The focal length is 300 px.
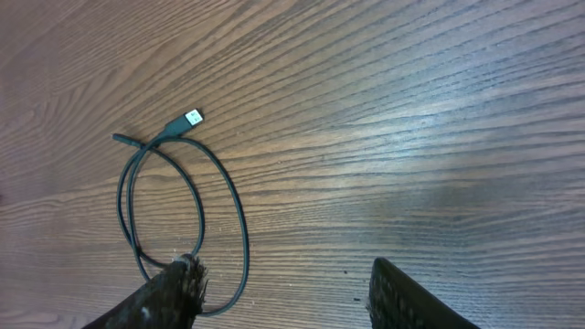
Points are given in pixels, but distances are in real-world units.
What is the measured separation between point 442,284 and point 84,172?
395 mm

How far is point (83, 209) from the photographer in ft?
1.193

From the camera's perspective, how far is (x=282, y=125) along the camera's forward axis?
23.6 cm

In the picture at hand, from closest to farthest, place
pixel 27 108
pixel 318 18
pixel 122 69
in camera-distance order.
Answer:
pixel 318 18
pixel 122 69
pixel 27 108

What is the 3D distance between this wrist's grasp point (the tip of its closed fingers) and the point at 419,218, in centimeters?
13.1

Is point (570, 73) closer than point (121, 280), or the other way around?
point (570, 73)

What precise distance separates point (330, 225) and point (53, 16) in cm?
43.7

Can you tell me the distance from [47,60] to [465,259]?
51.5cm

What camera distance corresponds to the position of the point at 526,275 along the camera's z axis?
16.9 cm

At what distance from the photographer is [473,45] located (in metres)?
0.176

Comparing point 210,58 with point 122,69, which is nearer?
point 210,58

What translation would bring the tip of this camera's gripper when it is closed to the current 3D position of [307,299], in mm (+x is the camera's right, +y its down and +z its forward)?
(14, 72, 138)

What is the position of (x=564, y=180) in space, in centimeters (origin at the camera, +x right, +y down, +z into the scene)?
(15.0, 0.9, 16.0)

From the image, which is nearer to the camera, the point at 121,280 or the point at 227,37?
the point at 227,37

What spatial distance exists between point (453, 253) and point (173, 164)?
24.5 centimetres

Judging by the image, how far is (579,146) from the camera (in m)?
0.157

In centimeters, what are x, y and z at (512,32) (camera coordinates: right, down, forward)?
(12.7, -7.5, 16.8)

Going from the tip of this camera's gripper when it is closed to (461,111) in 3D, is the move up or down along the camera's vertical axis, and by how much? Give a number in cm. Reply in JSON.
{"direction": "up", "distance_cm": 6.7}

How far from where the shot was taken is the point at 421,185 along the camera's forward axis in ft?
0.631

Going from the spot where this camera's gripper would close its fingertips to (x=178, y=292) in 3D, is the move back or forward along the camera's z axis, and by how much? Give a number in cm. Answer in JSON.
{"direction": "back", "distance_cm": 1.7}

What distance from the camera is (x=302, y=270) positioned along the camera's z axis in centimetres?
23.4

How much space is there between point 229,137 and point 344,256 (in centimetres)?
13.6

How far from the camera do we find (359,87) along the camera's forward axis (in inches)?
8.18

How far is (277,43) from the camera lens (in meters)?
0.235

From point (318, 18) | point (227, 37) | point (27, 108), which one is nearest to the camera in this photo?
point (318, 18)

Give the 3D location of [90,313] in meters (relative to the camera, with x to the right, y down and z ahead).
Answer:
(-0.248, 0.187, 0.366)

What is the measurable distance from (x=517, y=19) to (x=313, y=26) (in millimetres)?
126
